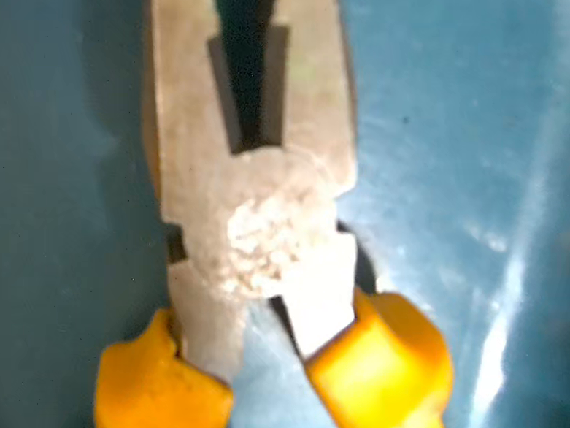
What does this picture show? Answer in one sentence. It is a blurry close-up of metal pliers with orange-yellow handles against a shiny blue surface.
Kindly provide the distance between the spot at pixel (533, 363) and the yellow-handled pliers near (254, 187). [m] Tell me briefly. Straight line: 0.071m.
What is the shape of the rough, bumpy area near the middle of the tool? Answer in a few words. Roughly round
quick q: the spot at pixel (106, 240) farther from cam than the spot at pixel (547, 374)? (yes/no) no
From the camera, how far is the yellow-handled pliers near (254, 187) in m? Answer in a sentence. The depth is 0.060m.
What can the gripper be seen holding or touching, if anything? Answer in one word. Nothing
